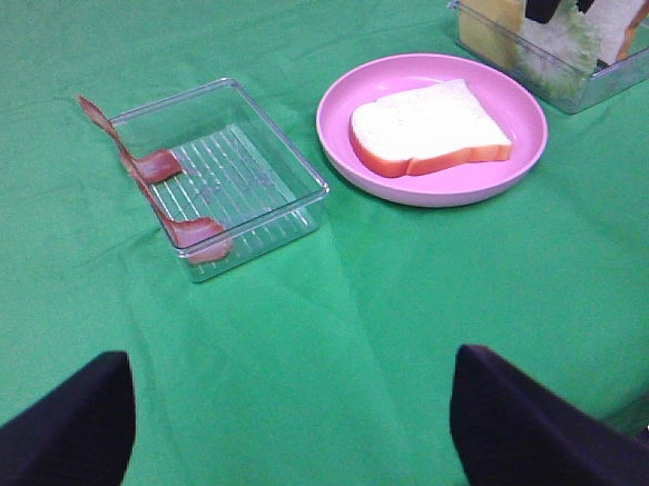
Query: Along the approach direction, how far is the bread at (432, 128) past the fingertips?
A) 1.141m B) 0.689m C) 0.416m D) 1.891m
Result: C
Query: what's the side-to-side gap from the fingers to the bread at (432, 128)
A) left by 0.139m B) right by 0.139m
Result: B
Query: To grab the plate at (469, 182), do I steer left or right?
A) left B) right
Result: B
Query: The plate — how far ahead of the fingertips along the approach axis?
A) 0.380m B) 0.182m
Result: A
